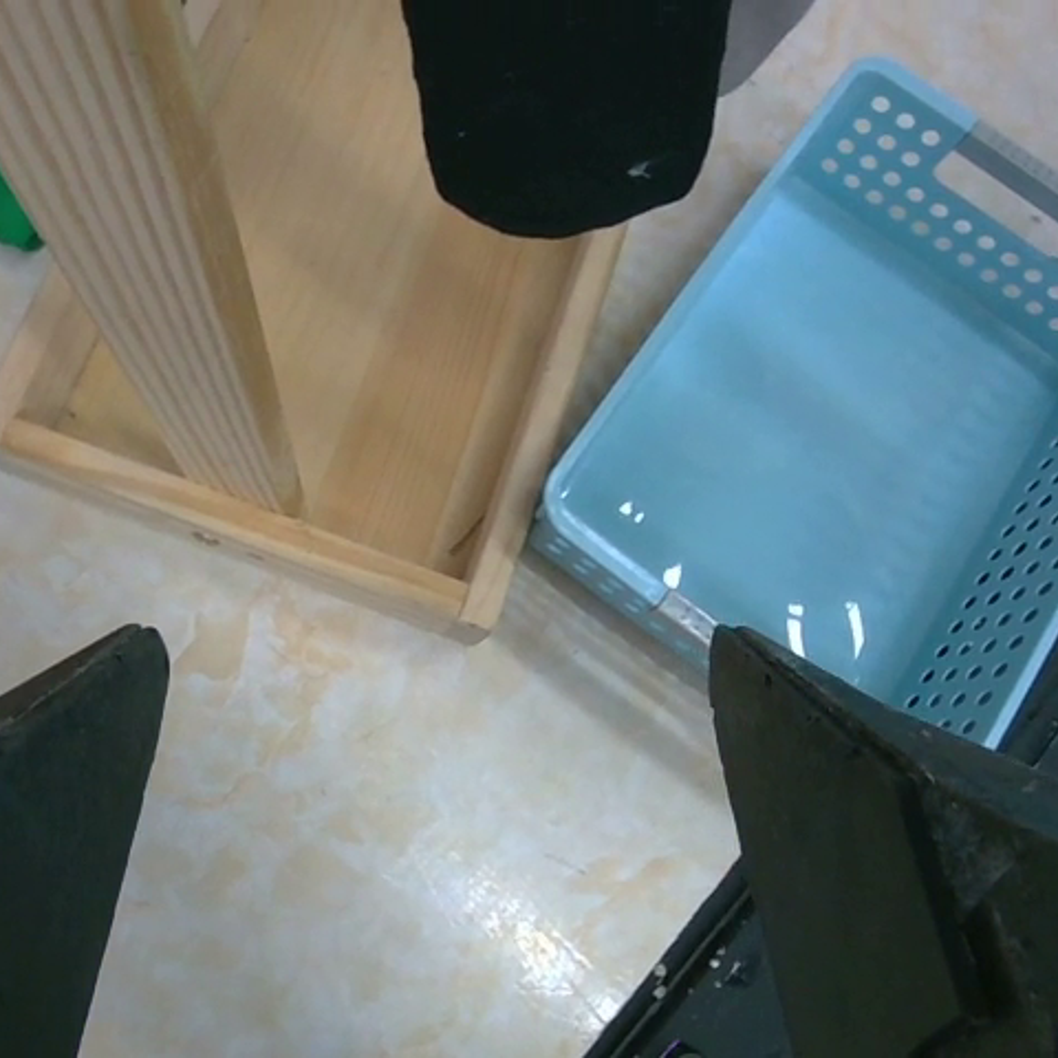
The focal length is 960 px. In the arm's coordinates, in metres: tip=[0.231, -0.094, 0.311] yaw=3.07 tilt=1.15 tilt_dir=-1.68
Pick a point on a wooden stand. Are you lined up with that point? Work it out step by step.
Wooden stand: pixel (212, 159)
Spot straight below the gripper: (385, 751)
Offset right in the picture ≈ -0.042 m
Offset up in the picture ≈ 0.097 m
Picture right, in the arm's axes = (cos(yaw), sin(yaw)) = (cos(3.07), sin(3.07)) = (-0.997, 0.072)
Picture up, in the arm's axes = (-sin(yaw), cos(yaw)) = (-0.072, -0.997)
Move = offset right * picture right + offset up * picture up = -0.042 * (-0.997, 0.072) + 0.097 * (-0.072, -0.997) = (0.035, -0.100) m
New position = tip + move = (0.231, -0.094) + (0.035, -0.100) = (0.266, -0.194) m
Distance to move = sqrt(0.035^2 + (-0.100)^2) = 0.106 m
Lined up (within 0.02 m)? 0.106 >= 0.02, so no
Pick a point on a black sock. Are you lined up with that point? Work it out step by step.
Black sock: pixel (563, 82)
Spot straight below the gripper: (385, 751)
Offset right in the picture ≈ 0.039 m
Offset up in the picture ≈ 0.163 m
Picture right, in the arm's axes = (cos(yaw), sin(yaw)) = (cos(3.07), sin(3.07)) = (-0.997, 0.072)
Picture up, in the arm's axes = (-sin(yaw), cos(yaw)) = (-0.072, -0.997)
Move = offset right * picture right + offset up * picture up = 0.039 * (-0.997, 0.072) + 0.163 * (-0.072, -0.997) = (-0.051, -0.160) m
New position = tip + move = (0.231, -0.094) + (-0.051, -0.160) = (0.180, -0.254) m
Distance to move = sqrt((-0.051)^2 + (-0.160)^2) = 0.168 m
Lined up (within 0.02 m)? 0.168 >= 0.02, so no
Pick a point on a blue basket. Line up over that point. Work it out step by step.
Blue basket: pixel (847, 472)
Spot straight below the gripper: (385, 751)
Offset right in the picture ≈ 0.237 m
Offset up in the picture ≈ 0.140 m
Picture right, in the arm's axes = (cos(yaw), sin(yaw)) = (cos(3.07), sin(3.07)) = (-0.997, 0.072)
Picture up, in the arm's axes = (-sin(yaw), cos(yaw)) = (-0.072, -0.997)
Move = offset right * picture right + offset up * picture up = 0.237 * (-0.997, 0.072) + 0.140 * (-0.072, -0.997) = (-0.246, -0.123) m
New position = tip + move = (0.231, -0.094) + (-0.246, -0.123) = (-0.015, -0.217) m
Distance to move = sqrt((-0.246)^2 + (-0.123)^2) = 0.275 m
Lined up to begin with (within 0.02 m)? 0.275 >= 0.02, so no
